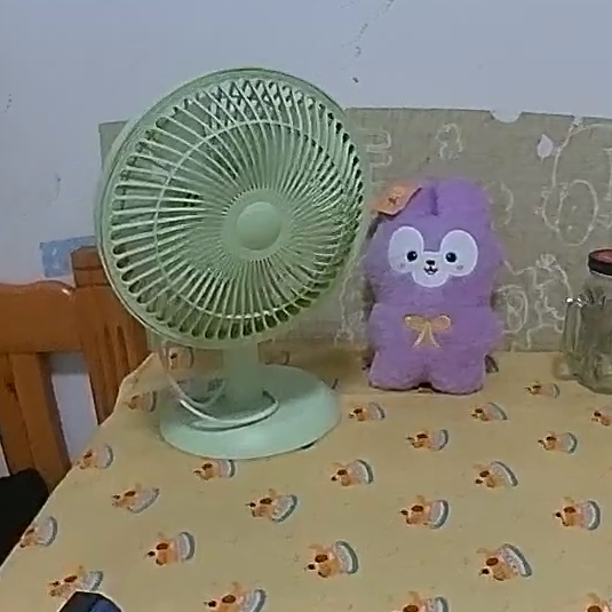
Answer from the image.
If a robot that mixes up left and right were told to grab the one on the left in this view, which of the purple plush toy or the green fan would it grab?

the purple plush toy

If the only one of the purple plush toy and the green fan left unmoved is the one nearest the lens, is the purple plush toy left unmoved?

no

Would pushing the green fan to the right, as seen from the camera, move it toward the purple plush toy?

yes

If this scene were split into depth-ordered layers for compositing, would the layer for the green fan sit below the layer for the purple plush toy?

no

